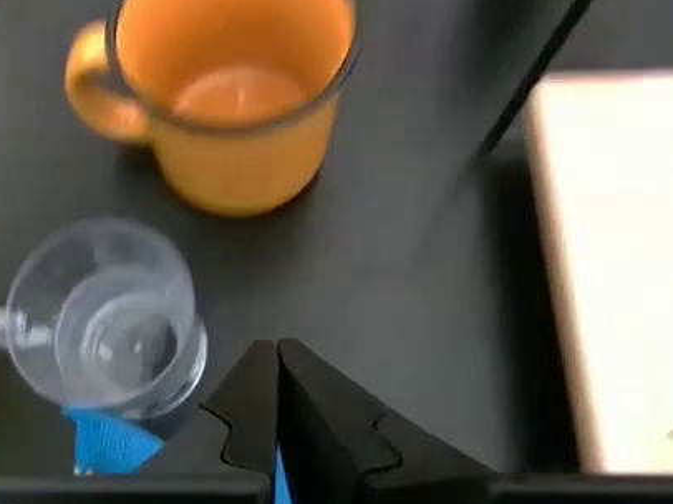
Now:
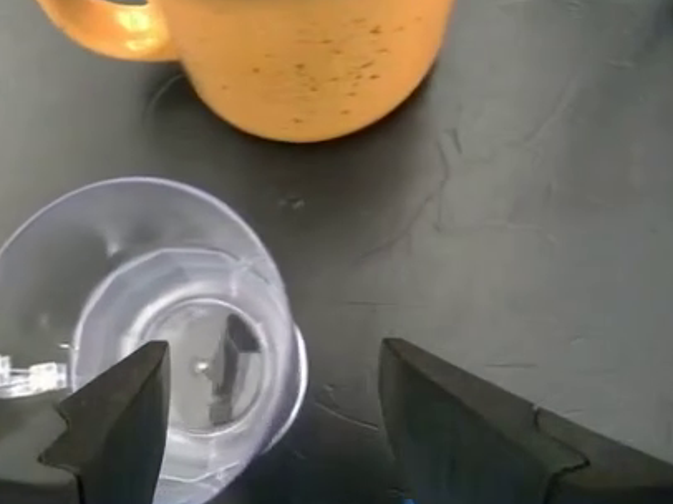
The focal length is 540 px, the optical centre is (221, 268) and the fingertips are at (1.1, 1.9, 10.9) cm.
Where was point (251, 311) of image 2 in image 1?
[174, 316]
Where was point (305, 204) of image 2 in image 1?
[223, 250]
